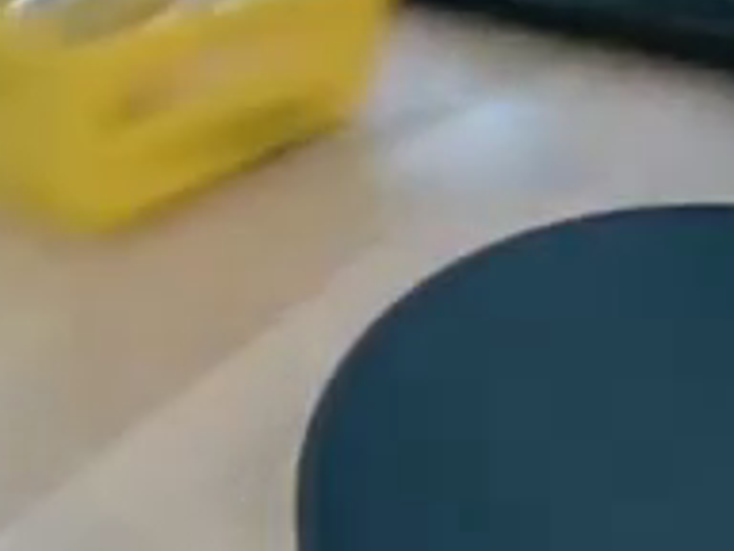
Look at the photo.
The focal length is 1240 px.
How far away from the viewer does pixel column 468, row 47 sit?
It's about 51.5 cm away.
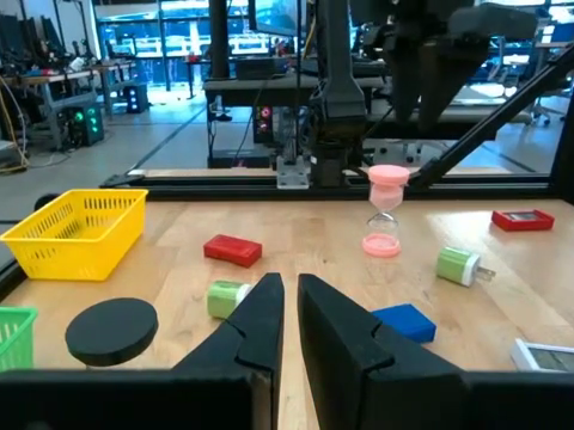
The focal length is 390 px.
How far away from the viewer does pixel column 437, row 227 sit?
It's about 53.3 cm away.
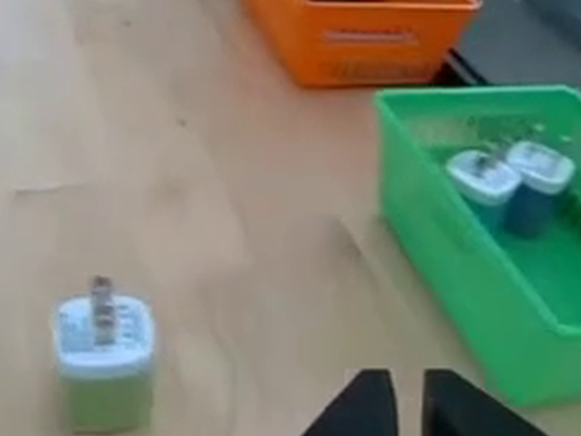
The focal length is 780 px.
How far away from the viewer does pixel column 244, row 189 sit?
It's about 37.2 cm away.
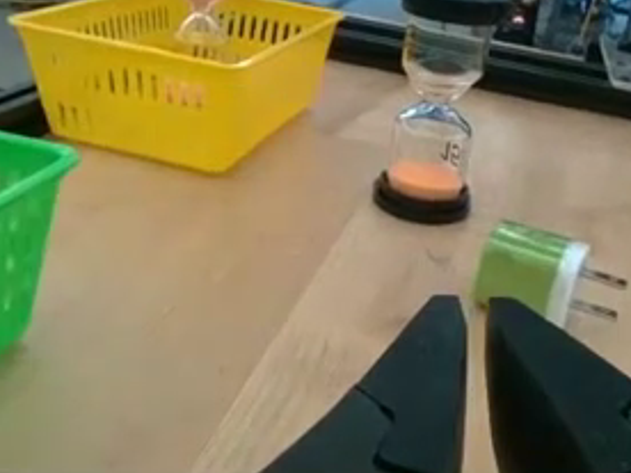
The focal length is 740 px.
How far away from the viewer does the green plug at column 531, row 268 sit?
It's about 24.7 cm away.
